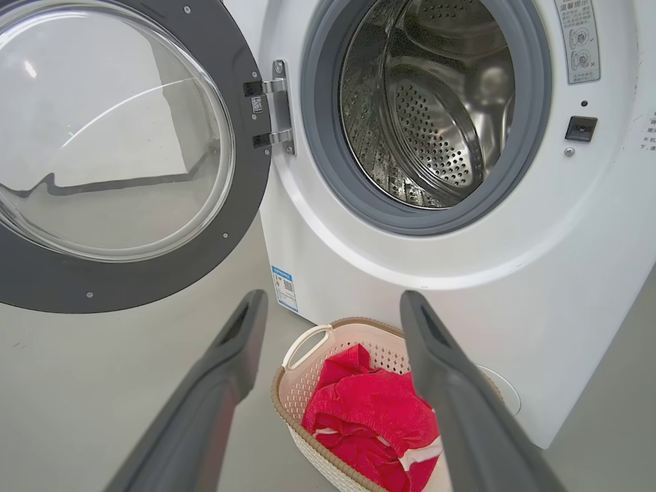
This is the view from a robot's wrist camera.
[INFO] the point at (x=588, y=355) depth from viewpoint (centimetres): 38.8
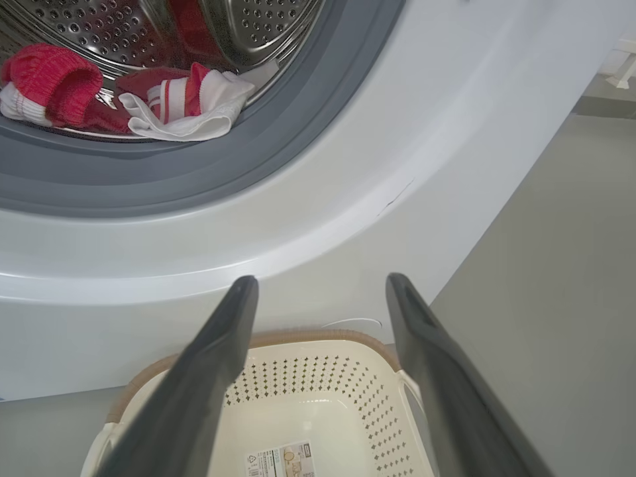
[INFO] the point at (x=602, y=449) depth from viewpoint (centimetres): 43.5
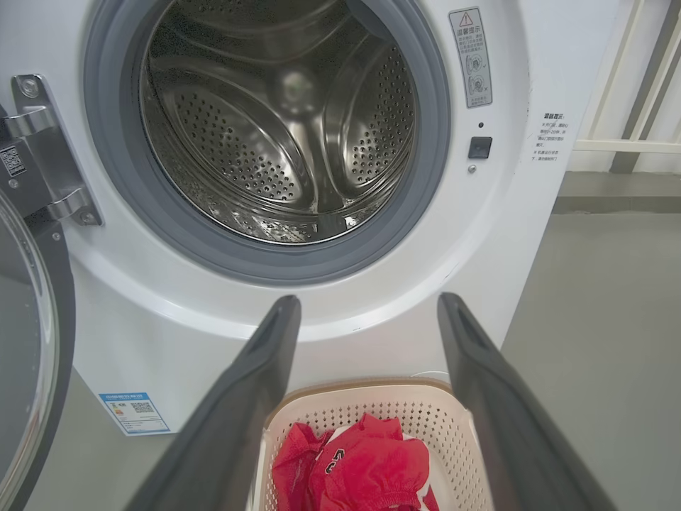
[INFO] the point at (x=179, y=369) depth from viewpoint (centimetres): 48.1
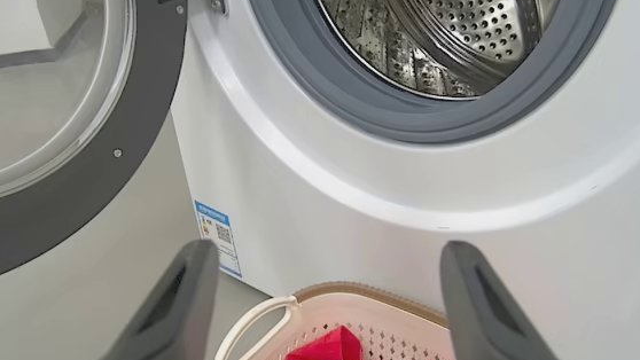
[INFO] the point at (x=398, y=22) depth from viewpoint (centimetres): 88.0
